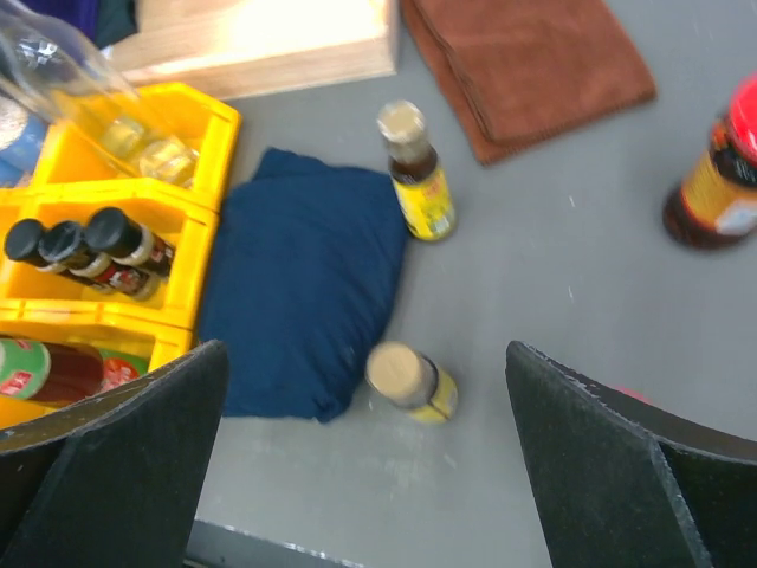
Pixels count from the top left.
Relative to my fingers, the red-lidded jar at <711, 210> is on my right.
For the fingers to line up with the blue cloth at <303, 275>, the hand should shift 6.0 cm to the left.
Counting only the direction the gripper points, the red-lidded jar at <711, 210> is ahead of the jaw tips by 16.3 cm.
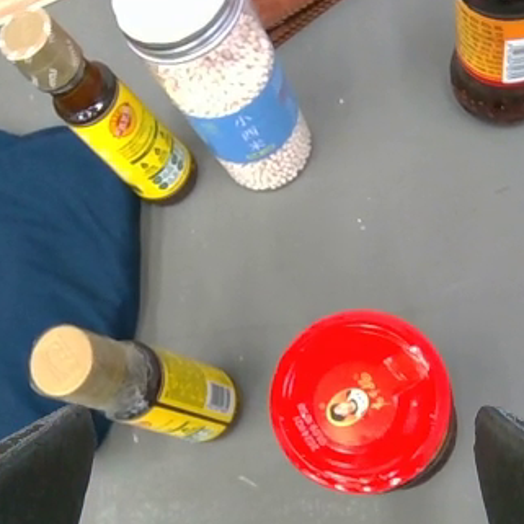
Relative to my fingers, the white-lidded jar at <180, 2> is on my left.
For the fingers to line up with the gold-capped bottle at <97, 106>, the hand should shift 9.8 cm to the left.
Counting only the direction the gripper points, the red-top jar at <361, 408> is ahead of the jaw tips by 4.5 cm.
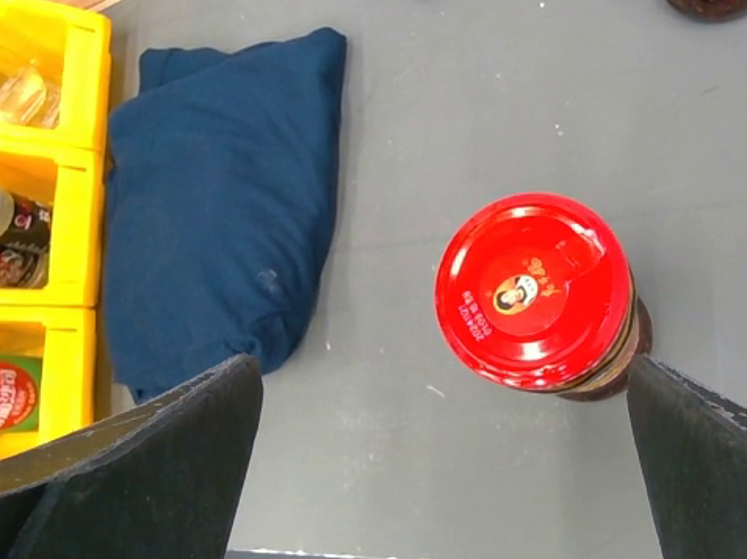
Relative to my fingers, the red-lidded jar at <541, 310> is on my right.
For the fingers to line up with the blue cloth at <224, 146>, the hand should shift 15.0 cm to the left.
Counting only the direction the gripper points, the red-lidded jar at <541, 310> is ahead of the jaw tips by 4.0 cm.
